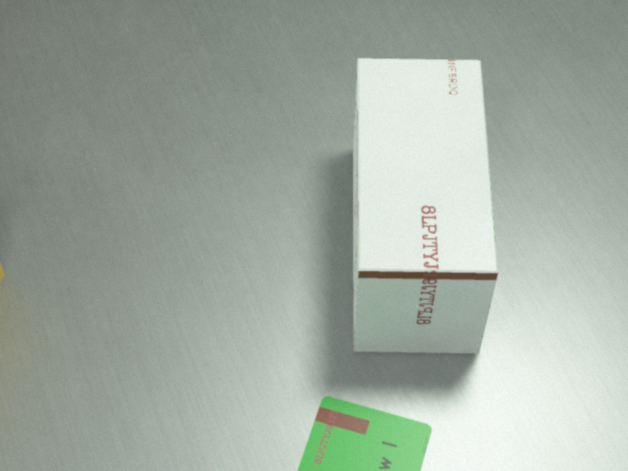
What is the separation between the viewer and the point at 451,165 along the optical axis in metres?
0.565

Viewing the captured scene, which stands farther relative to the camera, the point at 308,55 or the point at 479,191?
the point at 308,55

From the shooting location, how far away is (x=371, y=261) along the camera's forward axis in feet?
1.751

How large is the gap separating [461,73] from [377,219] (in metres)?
0.099

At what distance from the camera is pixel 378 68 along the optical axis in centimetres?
59.9

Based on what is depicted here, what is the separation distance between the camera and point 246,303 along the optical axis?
0.608 m

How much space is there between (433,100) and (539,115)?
0.114 metres

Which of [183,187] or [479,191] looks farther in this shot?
[183,187]

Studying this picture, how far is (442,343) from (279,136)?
0.522 ft

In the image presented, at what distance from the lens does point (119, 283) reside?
614 millimetres

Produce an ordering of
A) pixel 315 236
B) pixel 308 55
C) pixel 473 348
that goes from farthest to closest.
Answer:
pixel 308 55 → pixel 315 236 → pixel 473 348

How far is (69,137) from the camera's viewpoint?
0.668 meters

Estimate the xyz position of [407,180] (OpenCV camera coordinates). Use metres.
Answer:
(0.043, -0.026, 0.559)

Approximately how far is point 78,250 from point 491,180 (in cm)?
22.2

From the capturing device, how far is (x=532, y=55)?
0.705m

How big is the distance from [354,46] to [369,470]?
0.873 ft

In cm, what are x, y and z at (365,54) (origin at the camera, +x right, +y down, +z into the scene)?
(3.0, -10.5, 70.5)

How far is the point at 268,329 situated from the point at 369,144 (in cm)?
10.5

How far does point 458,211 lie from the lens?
0.549 m

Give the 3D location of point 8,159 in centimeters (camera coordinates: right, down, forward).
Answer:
(-16.6, -4.1, 65.9)

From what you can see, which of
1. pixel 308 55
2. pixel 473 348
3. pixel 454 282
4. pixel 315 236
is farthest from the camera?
pixel 308 55

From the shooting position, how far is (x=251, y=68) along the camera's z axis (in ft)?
2.290
